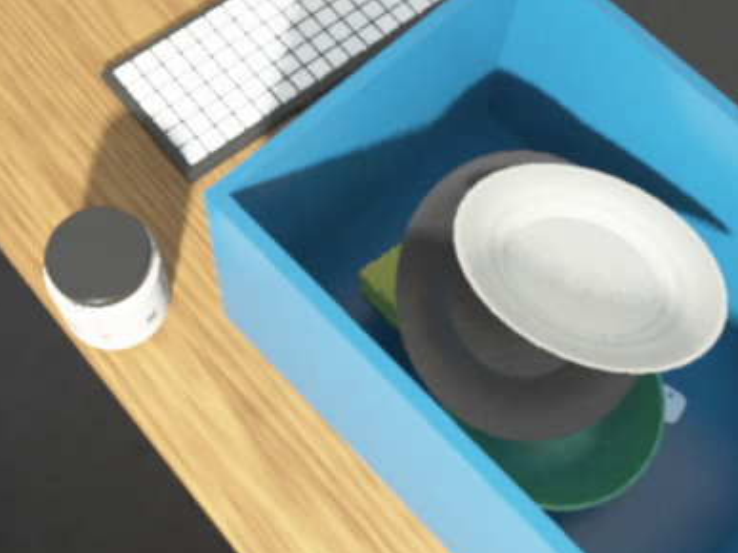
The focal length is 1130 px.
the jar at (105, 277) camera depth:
31 inches
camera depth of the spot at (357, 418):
31 inches
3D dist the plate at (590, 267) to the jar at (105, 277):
13 inches
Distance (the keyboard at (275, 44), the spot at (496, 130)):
8 inches
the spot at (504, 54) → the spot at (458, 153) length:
4 inches
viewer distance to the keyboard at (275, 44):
38 inches
